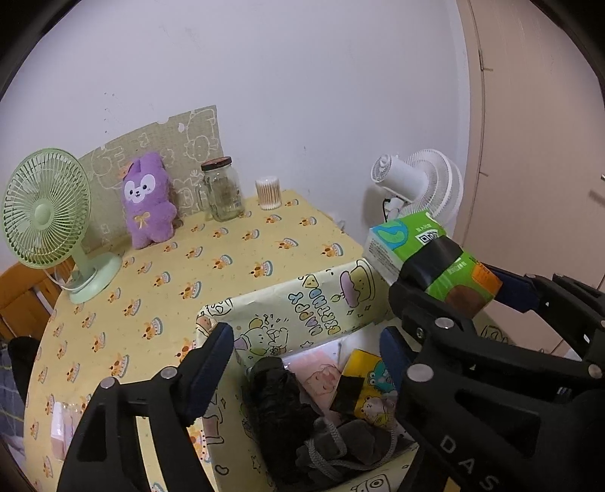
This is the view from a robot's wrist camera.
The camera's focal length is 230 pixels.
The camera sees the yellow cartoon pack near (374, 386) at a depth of 14.2 centimetres.
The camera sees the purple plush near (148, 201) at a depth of 42.2 centimetres.
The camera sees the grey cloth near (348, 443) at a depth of 10.5 centimetres.
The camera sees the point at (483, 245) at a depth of 90.2 centimetres.
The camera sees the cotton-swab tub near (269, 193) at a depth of 52.3 centimetres.
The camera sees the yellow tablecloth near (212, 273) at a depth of 36.0 centimetres.
